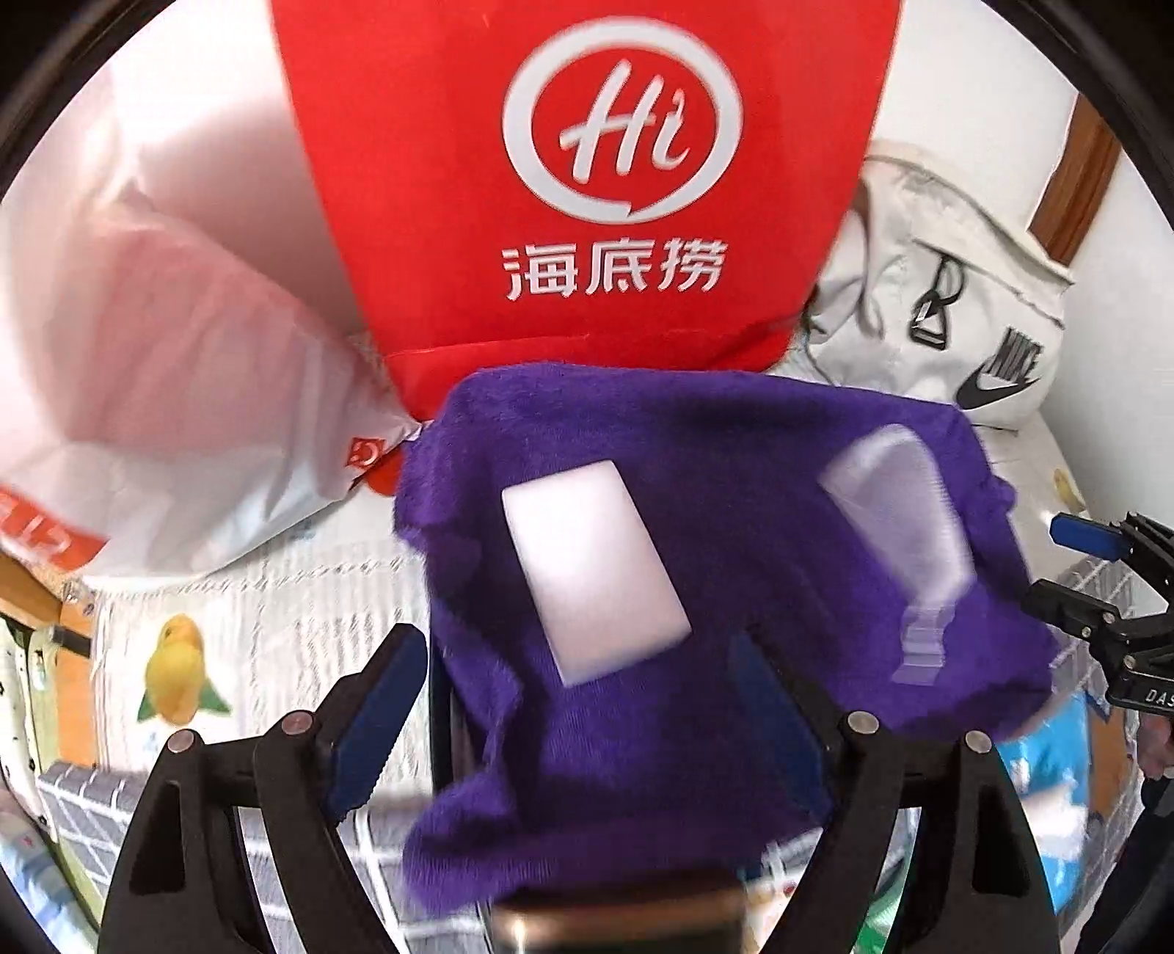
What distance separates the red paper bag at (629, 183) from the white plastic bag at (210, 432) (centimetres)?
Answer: Roughly 18.4cm.
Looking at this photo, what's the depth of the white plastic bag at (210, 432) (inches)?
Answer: Roughly 5.0in.
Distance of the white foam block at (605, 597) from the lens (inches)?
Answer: Roughly 6.4in.
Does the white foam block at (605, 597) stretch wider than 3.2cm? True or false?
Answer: True.
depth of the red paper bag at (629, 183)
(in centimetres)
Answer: Roughly 13.5cm.
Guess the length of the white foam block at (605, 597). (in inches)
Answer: Roughly 3.2in.
